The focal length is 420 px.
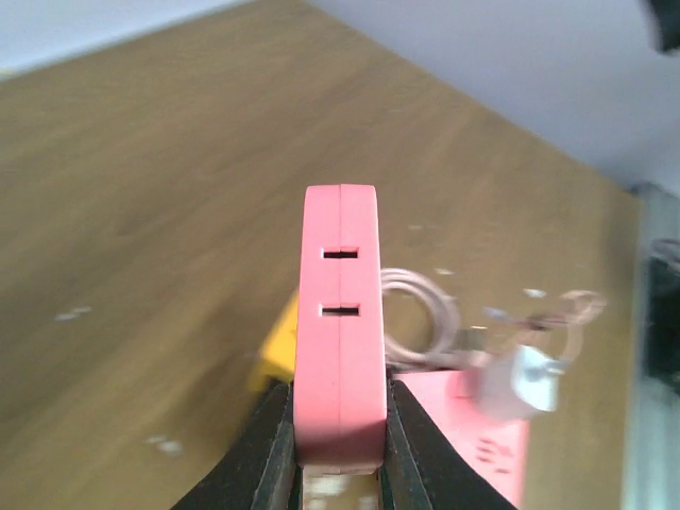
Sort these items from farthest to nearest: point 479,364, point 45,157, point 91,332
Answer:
point 45,157, point 479,364, point 91,332

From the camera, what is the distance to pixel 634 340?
1.513 ft

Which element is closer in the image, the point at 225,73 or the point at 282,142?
the point at 282,142

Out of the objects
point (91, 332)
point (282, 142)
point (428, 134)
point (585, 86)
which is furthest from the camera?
point (585, 86)

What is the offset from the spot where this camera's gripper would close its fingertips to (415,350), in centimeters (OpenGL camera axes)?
(6.8, -4.7, -27.7)

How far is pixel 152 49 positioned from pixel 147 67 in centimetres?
4.3

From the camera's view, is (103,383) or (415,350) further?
(415,350)

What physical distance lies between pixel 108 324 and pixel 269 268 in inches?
5.34

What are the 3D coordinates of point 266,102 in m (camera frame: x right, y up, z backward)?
(-0.091, 0.199, -0.526)

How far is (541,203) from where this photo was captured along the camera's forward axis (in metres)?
0.568

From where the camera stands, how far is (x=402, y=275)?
0.410m

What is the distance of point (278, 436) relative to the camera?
70 mm

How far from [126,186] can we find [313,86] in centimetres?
30.6

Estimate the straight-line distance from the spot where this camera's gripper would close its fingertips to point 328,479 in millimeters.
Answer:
228

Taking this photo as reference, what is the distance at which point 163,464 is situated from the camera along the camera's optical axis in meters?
0.266

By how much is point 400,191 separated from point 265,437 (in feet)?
1.475

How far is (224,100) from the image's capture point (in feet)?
1.657

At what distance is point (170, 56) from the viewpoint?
0.526 metres

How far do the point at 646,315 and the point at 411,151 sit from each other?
0.348 m

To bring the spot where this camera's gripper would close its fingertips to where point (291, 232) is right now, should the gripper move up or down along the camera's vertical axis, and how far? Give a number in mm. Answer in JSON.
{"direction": "up", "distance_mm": 61}

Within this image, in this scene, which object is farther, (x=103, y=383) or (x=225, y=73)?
(x=225, y=73)

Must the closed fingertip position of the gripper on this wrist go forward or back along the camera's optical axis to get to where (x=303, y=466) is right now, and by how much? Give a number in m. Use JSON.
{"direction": "back", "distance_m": 0.019}

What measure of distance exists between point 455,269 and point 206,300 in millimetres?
256

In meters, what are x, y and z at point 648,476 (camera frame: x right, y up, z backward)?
(0.273, -0.191, -0.364)

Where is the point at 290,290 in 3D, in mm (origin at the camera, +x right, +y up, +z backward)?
(-42, -28, -372)

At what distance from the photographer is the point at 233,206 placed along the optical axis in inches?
16.13

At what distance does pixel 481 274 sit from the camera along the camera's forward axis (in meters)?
0.452
